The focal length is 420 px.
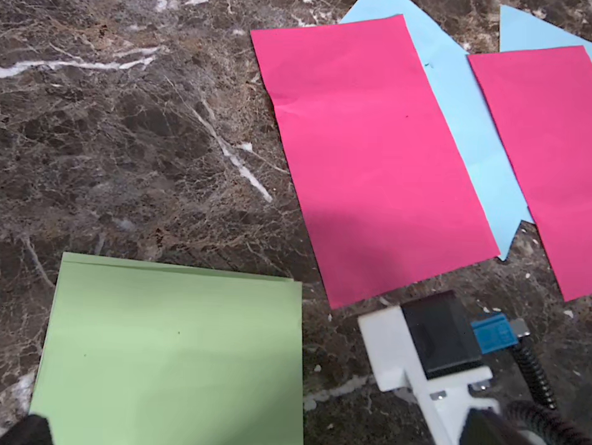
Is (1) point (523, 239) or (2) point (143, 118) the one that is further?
(1) point (523, 239)

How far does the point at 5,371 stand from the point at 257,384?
139mm

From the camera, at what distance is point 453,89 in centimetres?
37.9

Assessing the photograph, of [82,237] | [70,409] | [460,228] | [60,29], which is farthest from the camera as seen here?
[460,228]

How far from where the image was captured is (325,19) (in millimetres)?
354

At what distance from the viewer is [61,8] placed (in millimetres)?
281

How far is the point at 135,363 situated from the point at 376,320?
0.442ft

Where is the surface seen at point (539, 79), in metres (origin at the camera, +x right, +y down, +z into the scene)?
(0.226, -0.128, 0.414)

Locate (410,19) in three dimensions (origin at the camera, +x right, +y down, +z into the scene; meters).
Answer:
(0.102, -0.173, 0.383)

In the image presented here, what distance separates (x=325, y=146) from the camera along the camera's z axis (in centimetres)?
32.1

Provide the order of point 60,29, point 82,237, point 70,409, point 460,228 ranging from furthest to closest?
1. point 460,228
2. point 60,29
3. point 82,237
4. point 70,409

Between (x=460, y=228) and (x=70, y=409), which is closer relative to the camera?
(x=70, y=409)

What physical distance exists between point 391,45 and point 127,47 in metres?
0.222

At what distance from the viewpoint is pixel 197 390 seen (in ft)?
0.763

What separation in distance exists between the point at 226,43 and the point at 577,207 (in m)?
0.322

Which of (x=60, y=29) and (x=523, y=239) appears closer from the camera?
(x=60, y=29)

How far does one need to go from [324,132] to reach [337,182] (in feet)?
0.127

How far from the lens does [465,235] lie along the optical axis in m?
0.341

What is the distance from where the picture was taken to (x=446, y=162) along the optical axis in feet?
1.163

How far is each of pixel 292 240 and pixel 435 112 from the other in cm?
17.0

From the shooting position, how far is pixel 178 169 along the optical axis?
28.0 centimetres

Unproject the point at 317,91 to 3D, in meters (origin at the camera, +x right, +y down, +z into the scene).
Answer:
(0.015, -0.098, 0.330)

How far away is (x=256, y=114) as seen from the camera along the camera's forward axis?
31.1cm
